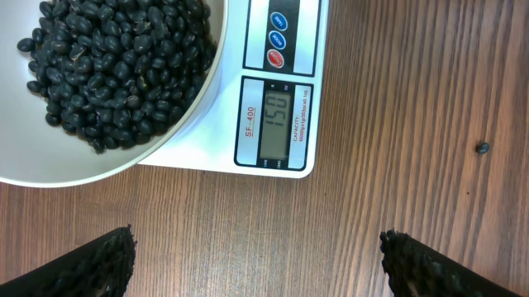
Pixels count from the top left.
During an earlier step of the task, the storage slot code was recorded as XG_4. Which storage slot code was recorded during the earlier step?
The recorded storage slot code was XG_4.
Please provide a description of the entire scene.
A pale bowl filled with black beans rests on a white digital scale at the upper left of a brown wood-grain surface. A single small dark object, resembling a bean, lies by itself on the right side of the surface. Two dark gripper fingers are visible at the lower corners of the picture.
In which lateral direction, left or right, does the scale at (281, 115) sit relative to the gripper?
right
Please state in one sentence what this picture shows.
The picture shows a bowl of black beans on a white digital scale, which stands on a brown wood-grain surface with two dark gripper fingers in view.
